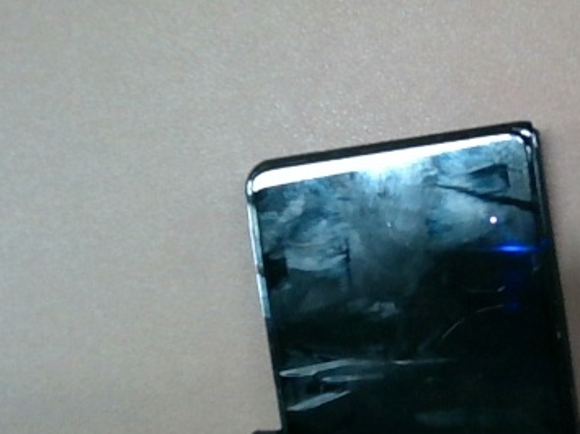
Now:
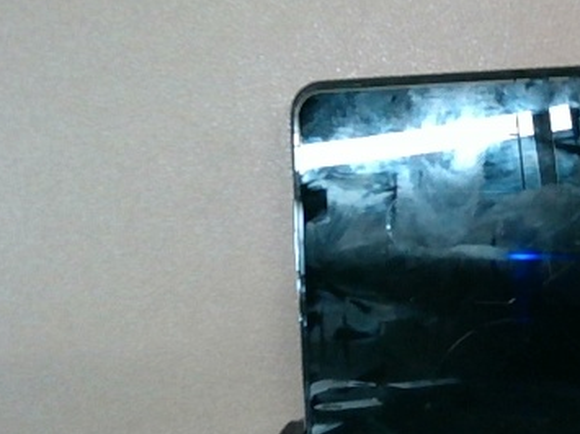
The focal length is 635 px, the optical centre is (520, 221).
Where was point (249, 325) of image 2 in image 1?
[226, 374]
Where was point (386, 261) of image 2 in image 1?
[346, 318]
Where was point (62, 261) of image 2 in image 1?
[48, 325]
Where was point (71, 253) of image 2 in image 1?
[56, 317]
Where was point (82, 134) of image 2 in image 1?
[60, 206]
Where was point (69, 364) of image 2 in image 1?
[60, 420]
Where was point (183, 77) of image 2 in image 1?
[152, 149]
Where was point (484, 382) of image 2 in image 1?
[443, 416]
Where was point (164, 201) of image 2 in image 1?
[140, 264]
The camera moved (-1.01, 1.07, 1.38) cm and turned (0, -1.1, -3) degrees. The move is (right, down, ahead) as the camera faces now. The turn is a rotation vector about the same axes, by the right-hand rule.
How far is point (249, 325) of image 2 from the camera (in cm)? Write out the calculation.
Same point in image 1: (226, 374)
Lens distortion: small
Without the rotation = (226, 374) rotated by (0, 1.1, 3) degrees = (233, 358)
Disparity in y = 358 - 325 = 33 px
Pixels from centre = 358 - 221 = 137 px
Depth = (focal length · move down - pixels from centre · move ahead) / disparity = (635 · 1.07 - 137 · 1.38) / 33 = (679.45 - 189.06) / 33 = 490.39 / 33 = 14.9 cm
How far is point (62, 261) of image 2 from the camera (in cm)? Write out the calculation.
Same point in image 1: (48, 325)
Lens distortion: too large to triangulate
Estimated depth ≈ 14.9 cm
